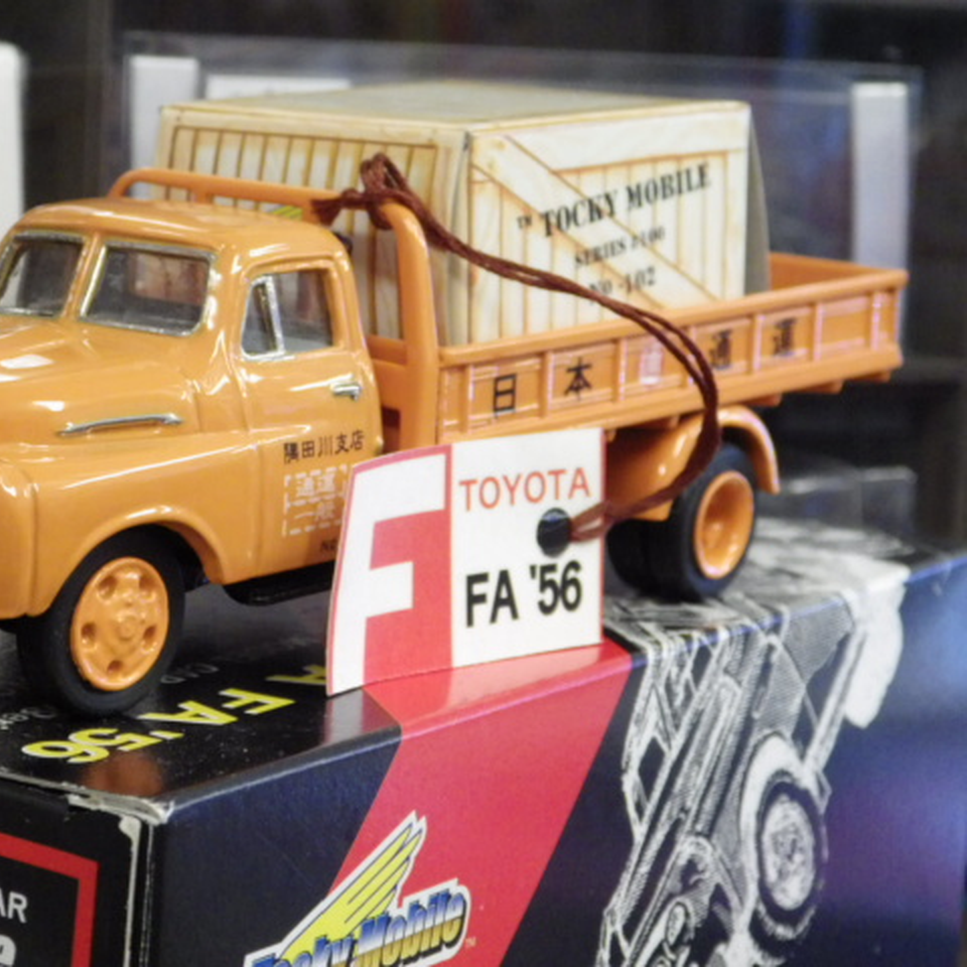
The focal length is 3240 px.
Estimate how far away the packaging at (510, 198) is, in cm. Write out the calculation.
Endpoints: (157, 160), (761, 164)
Physical span ≈ 7.5 cm
Span in pixels = √((761 - 157)² + (164 - 160)²) = 604 px
Distance from the camera = focal length · physical span / span in pixels = 3240 · 7.5 / 604 = 40.2 cm
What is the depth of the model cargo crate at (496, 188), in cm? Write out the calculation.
Endpoints: (156, 165), (753, 130)
Physical span ≈ 7.4 cm
Span in pixels = √((753 - 156)² + (165 - 130)²) = 598 px
Distance from the camera = focal length · physical span / span in pixels = 3240 · 7.4 / 598 = 40.1 cm
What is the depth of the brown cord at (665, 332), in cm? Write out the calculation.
Endpoints: (381, 152), (630, 520)
Physical span ≈ 5.2 cm
Span in pixels = √((630 - 381)² + (520 - 152)²) = 444 px
Distance from the camera = focal length · physical span / span in pixels = 3240 · 5.2 / 444 = 37.9 cm
